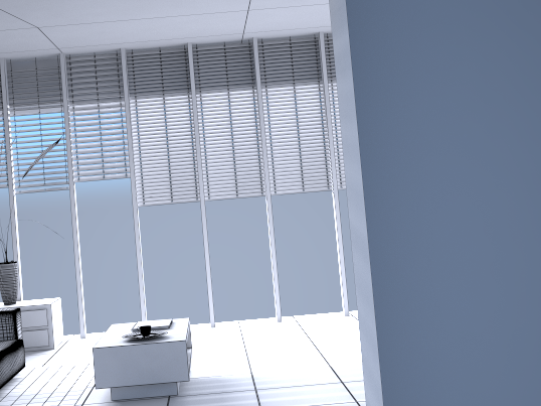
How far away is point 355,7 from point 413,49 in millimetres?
271

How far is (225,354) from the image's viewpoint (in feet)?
25.5

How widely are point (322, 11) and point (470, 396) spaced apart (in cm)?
573

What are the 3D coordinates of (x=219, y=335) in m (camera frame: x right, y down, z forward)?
(-0.51, 1.31, 8.85)

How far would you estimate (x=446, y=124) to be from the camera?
132 inches

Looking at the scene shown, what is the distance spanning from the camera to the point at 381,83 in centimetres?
334

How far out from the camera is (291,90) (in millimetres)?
9638

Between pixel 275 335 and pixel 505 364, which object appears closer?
pixel 505 364

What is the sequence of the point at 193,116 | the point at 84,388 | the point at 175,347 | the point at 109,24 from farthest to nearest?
the point at 193,116, the point at 109,24, the point at 84,388, the point at 175,347

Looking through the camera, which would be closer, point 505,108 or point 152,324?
point 505,108

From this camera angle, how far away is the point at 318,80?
31.7 ft

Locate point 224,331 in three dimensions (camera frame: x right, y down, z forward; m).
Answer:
(-0.47, 1.31, 9.10)

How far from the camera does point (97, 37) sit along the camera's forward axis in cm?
872

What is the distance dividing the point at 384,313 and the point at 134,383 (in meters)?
3.22

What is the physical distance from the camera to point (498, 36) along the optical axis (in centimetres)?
337

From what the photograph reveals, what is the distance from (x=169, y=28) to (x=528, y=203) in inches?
230

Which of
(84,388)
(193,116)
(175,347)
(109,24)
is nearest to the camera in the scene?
(175,347)

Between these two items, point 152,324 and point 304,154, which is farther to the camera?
point 304,154

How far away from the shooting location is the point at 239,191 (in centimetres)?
963

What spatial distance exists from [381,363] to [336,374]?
10.9 feet

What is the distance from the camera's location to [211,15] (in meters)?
8.19

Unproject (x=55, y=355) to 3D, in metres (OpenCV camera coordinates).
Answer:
(-2.05, 1.44, 8.42)

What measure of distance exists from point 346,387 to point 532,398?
2.83 m
